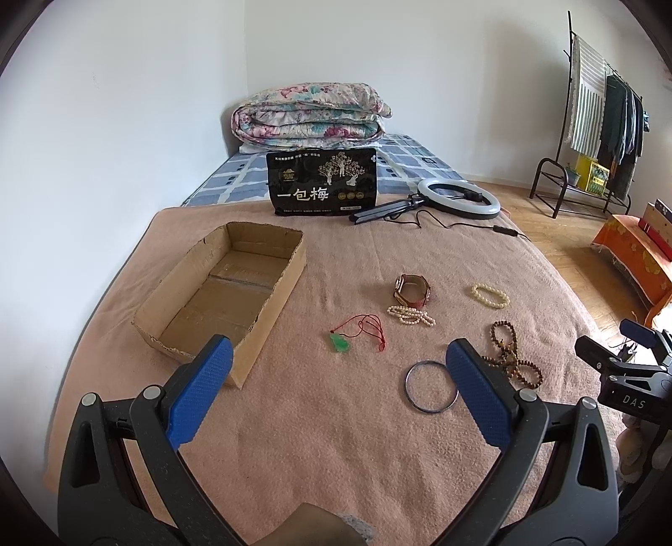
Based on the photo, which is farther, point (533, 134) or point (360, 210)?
point (533, 134)

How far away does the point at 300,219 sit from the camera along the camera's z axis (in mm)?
574

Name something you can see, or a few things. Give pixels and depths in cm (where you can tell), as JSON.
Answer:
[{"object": "pink blanket", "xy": [336, 441], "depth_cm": 22.4}, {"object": "black snack bag", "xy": [322, 187], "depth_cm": 54.2}, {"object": "cream bead bracelet", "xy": [490, 295]}, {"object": "metal bangle", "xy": [431, 387]}, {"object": "folded quilt", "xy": [309, 118], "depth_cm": 104.5}, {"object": "red-strap watch", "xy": [413, 289], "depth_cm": 39.7}]

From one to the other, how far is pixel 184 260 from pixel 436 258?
43.9 centimetres

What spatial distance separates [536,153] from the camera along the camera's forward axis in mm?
1550

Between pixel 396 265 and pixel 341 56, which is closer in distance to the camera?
pixel 396 265

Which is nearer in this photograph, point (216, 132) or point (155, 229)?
point (155, 229)

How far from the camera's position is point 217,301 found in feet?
1.20

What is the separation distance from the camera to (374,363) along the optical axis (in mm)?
296

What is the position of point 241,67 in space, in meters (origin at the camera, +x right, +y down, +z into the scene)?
(-0.548, -1.129, 1.090)

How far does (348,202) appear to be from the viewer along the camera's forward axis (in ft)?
1.84

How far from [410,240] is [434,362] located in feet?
0.90

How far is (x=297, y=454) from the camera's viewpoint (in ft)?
0.69

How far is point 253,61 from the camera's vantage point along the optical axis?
1.17 meters

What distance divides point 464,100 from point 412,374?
1.84 metres

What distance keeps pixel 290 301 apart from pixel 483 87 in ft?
6.33

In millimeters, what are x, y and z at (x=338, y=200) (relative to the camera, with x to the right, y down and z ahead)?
(3, -140, 559)

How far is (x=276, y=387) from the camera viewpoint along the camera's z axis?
10.67 inches
